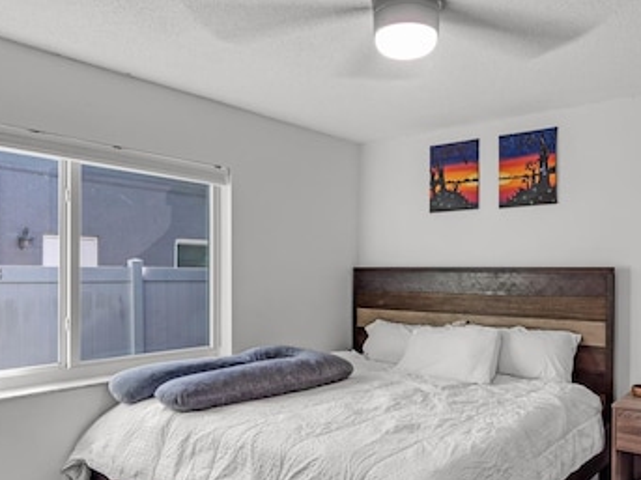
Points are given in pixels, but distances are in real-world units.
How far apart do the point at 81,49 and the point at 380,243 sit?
8.13ft

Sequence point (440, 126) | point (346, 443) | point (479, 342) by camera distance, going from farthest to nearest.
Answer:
point (440, 126) → point (479, 342) → point (346, 443)

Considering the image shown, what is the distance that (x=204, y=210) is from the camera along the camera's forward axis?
3670 millimetres

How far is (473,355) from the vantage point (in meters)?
3.24

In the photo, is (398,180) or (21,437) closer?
(21,437)

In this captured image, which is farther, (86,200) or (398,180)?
(398,180)

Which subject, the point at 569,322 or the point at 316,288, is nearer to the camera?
the point at 569,322

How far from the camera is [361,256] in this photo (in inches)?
180

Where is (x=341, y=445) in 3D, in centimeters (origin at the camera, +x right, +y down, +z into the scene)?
(8, 75, 200)

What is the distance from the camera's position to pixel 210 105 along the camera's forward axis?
3.57m

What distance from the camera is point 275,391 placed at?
2813mm

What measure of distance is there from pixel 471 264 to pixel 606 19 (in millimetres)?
1924

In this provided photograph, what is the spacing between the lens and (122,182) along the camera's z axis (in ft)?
10.8

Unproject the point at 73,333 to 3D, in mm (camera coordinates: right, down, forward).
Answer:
(-1260, 488, 2977)

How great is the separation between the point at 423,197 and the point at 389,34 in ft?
7.86

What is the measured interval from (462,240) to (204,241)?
5.81 feet

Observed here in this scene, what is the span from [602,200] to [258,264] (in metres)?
2.22

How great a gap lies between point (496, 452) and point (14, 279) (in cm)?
236

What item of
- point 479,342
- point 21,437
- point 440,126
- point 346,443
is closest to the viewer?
point 346,443

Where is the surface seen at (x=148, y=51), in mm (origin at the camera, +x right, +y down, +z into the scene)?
(-805, -888, 2804)

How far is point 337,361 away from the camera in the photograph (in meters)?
3.21

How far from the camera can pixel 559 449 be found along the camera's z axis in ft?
8.18

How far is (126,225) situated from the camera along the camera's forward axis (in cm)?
329
